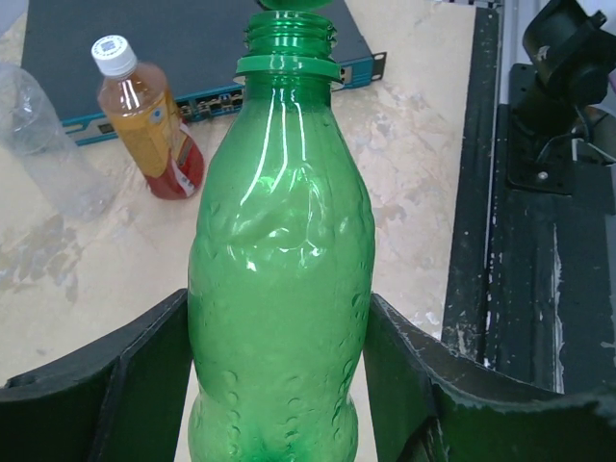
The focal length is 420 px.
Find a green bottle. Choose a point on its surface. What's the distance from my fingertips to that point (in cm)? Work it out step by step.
Where the fingertips would meet: pixel (280, 301), depth ≈ 14.8 cm
Green bottle: pixel (282, 252), depth ≈ 10.6 cm
Ahead = object depth - fingertip depth = 10.6 - 14.8 = -4.2 cm
Right of the fingertips ≈ 0.3 cm
Down from the fingertips ≈ -1.9 cm
Distance = sqrt(ahead^2 + right^2 + down^2) = sqrt((-4.2)^2 + 0.3^2 + (-1.9)^2) = 4.6 cm
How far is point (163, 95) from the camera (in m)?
0.37
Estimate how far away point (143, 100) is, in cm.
36.1
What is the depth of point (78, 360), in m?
0.09
